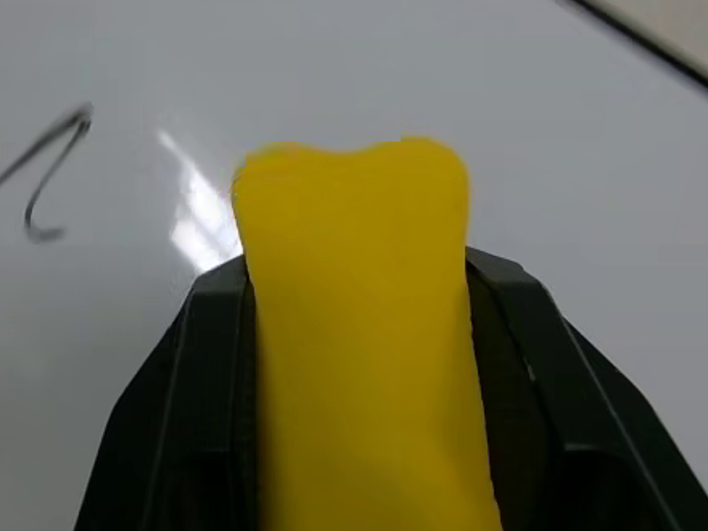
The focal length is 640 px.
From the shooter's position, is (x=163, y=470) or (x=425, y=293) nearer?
(x=163, y=470)

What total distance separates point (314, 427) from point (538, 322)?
0.029 m

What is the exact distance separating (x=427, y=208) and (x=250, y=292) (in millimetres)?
27

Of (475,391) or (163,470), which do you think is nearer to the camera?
(163,470)

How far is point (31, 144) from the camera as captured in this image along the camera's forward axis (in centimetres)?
13.6

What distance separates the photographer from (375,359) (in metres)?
0.081

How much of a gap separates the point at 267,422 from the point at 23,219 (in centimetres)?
8.6

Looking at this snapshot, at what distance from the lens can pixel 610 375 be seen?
73 millimetres

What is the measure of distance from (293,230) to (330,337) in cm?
1.6

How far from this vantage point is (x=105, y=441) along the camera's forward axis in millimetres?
62

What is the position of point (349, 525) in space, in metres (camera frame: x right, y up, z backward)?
(-0.001, -0.029, -0.074)

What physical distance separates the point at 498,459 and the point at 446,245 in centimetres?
2.8

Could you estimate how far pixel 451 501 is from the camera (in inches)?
2.99

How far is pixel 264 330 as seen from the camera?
0.266 feet

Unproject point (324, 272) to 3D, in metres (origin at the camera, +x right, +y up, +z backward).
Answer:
(-0.004, -0.001, -0.085)

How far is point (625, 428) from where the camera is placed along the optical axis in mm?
67

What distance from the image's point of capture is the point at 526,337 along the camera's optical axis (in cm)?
7.4

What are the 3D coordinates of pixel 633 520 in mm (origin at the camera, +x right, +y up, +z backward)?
(26, -24, -63)

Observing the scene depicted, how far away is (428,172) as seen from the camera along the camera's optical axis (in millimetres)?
92

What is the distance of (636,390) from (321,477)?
36 mm
